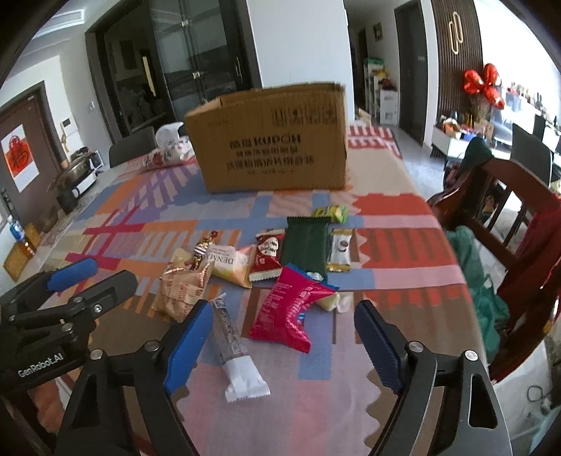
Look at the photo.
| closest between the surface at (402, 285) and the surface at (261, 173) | The surface at (402, 285) |
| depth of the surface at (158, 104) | 2428 mm |
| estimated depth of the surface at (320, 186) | 315 mm |
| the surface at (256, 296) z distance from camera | 204 mm |
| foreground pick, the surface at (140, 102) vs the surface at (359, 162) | The surface at (359, 162) |
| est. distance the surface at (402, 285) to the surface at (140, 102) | 3498 mm |
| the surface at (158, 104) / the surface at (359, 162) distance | 3536 mm |
